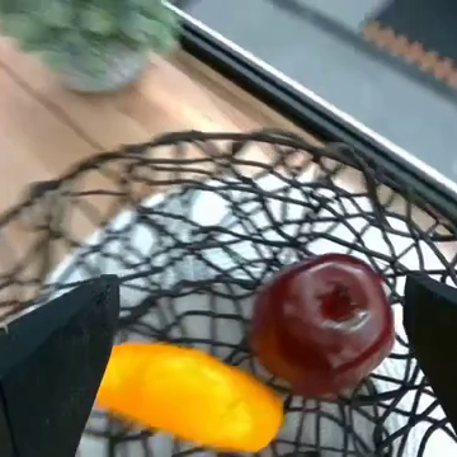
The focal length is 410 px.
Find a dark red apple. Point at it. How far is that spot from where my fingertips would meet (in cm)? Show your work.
Where the fingertips would meet: at (269, 294), depth ≈ 10.9 cm
Dark red apple: at (325, 323), depth ≈ 21.9 cm
Forward = object depth − fingertip depth = 21.9 − 10.9 = 11.0 cm
Right of the fingertips ≈ 4.1 cm
Down from the fingertips ≈ 3.4 cm
Distance = √(forward² + right² + down²) = √(11.0² + 4.1² + 3.4²) = 12.2 cm
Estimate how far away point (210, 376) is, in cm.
22.8
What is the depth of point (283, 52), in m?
1.627
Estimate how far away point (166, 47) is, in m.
0.330
